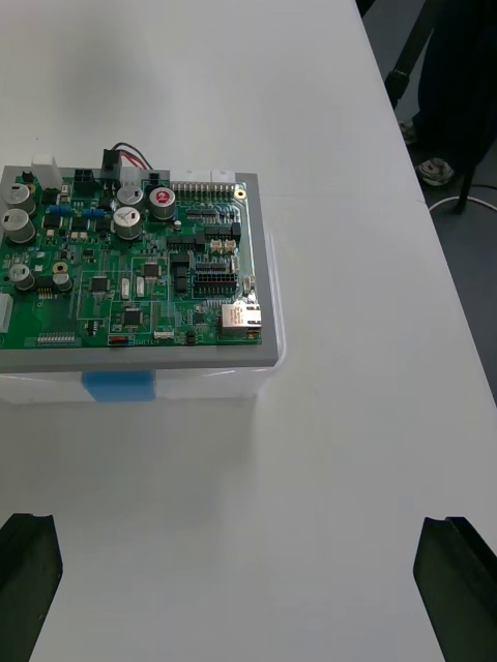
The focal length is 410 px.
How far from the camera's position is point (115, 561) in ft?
1.048

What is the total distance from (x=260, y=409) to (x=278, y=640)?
181 mm

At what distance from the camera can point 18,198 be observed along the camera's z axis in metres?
0.272

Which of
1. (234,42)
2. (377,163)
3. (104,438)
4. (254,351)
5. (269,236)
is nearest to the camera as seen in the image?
(254,351)

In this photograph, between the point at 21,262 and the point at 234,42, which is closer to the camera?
the point at 21,262

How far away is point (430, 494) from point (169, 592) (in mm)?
239

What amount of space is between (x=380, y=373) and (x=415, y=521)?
13.8 centimetres

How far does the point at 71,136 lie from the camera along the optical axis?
1.691 feet

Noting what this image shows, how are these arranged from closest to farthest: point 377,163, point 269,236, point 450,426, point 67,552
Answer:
point 67,552, point 450,426, point 269,236, point 377,163

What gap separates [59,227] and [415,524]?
0.376 meters

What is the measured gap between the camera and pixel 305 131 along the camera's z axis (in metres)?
0.568

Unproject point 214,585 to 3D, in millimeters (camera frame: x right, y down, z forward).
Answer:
(-22, 201, 319)

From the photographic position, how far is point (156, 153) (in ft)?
1.700

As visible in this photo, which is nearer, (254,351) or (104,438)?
(254,351)

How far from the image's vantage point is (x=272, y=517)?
34.5 centimetres

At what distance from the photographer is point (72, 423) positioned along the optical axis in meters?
0.362

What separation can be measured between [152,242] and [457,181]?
177.1 cm

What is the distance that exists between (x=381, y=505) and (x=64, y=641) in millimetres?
270

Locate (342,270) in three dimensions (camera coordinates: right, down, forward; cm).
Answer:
(11.4, -7.1, 46.5)

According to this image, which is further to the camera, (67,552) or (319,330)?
(319,330)

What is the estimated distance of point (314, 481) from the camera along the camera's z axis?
361mm

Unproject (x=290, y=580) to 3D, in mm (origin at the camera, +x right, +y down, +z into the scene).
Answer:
(38, 201, 325)

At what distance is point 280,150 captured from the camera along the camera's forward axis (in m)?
0.546
